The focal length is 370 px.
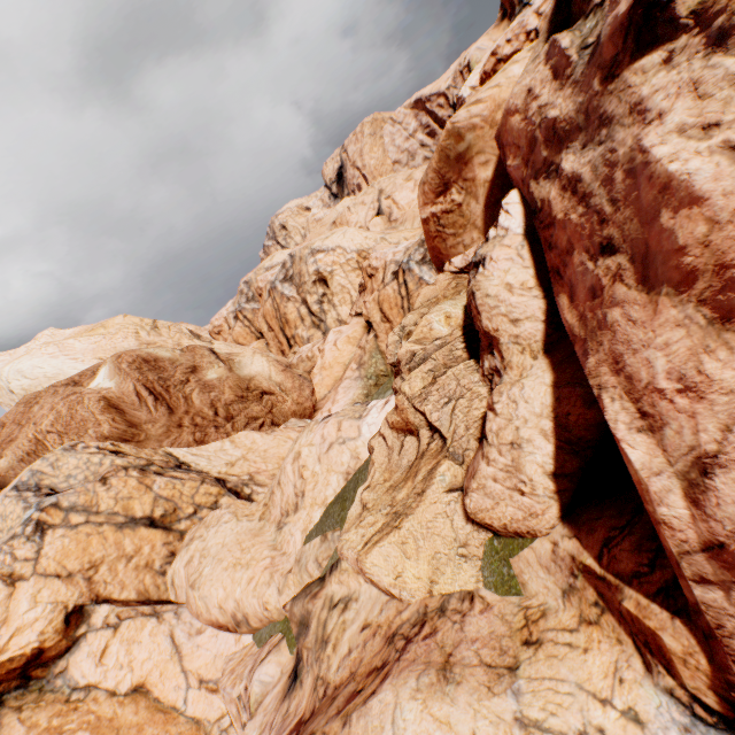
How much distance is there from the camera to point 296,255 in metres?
47.9

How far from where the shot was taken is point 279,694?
827 centimetres

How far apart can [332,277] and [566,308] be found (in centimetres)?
4183

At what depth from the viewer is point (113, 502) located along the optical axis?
15023mm

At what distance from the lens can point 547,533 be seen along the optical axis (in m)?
5.08

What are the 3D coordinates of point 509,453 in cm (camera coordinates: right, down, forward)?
(204, 123, 528)

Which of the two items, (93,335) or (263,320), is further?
(263,320)

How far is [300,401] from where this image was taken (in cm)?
2977

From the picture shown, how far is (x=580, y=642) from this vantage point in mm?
4168

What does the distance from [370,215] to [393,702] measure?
2430 inches

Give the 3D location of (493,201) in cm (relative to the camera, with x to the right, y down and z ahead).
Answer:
(266, -350, 776)

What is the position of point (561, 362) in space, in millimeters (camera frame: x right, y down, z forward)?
(2690, -72, 5109)

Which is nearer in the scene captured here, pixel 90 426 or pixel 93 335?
pixel 90 426

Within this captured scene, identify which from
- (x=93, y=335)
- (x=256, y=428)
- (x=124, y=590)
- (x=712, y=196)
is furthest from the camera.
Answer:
(x=93, y=335)

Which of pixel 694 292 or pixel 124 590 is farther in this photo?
pixel 124 590

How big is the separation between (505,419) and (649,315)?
8.18 feet

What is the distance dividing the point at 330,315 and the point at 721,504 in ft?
145

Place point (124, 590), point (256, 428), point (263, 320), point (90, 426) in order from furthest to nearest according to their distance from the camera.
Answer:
point (263, 320)
point (256, 428)
point (90, 426)
point (124, 590)

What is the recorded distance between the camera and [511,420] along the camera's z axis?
536 centimetres

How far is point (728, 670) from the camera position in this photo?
293 cm

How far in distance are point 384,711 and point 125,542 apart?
46.7ft

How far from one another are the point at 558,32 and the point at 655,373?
18.5 ft

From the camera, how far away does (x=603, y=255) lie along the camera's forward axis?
397cm
